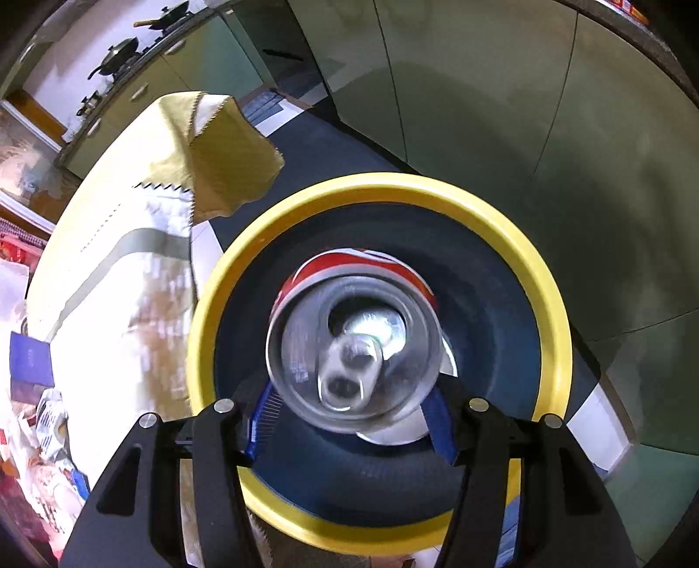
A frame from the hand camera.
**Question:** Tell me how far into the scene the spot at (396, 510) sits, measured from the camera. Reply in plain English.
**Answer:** Depth: 11.6 cm.

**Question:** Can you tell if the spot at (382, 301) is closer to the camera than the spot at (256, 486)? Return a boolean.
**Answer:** True

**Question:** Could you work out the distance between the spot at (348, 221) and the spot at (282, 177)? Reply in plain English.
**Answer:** About 105.7 cm.

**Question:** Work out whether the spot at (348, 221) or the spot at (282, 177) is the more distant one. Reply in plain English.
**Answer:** The spot at (282, 177), I'd say.

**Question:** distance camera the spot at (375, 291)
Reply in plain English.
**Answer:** I'd estimate 8.0 cm.

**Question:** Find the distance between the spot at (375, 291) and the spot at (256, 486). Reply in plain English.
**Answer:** Looks like 14.9 cm.

